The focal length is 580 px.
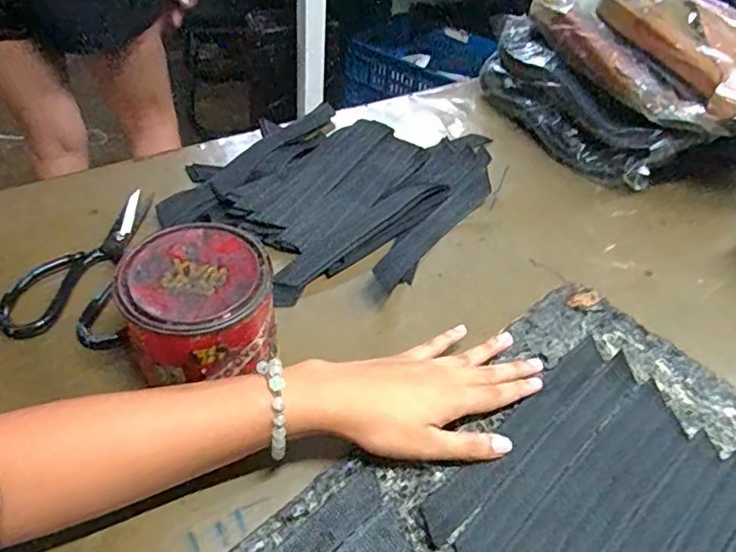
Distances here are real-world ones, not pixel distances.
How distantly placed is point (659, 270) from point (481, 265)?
0.18 metres

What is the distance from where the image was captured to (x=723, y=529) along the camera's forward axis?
37.2 cm

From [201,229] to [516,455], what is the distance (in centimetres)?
27.5

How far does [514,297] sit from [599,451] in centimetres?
15.5

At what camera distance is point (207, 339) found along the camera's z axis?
0.37 metres

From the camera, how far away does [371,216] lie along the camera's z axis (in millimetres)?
562

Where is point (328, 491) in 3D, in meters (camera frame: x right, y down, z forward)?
(-0.025, 0.136, 0.370)

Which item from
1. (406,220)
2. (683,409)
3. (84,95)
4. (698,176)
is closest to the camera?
(683,409)

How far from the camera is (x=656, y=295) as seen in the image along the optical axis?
537mm

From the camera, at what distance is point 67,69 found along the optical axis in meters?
1.07

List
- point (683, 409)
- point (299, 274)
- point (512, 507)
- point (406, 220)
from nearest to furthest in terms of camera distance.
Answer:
point (512, 507), point (683, 409), point (299, 274), point (406, 220)

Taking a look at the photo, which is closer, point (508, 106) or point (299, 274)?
point (299, 274)

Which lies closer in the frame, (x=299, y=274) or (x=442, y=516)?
(x=442, y=516)

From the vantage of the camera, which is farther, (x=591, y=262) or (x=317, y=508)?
(x=591, y=262)

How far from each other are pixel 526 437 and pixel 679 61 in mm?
442

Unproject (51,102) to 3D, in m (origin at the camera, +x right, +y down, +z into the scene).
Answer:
(-0.597, -0.327, 1.101)

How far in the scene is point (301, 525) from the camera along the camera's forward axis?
0.35m

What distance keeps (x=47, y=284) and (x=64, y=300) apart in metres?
0.03

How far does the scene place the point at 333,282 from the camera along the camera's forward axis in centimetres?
51.6

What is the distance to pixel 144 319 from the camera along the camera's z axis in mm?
369

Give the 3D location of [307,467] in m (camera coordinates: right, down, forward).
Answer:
(-0.040, 0.128, 0.391)

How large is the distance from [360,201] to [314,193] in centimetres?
4.5

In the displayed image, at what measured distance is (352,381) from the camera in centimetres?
37.3
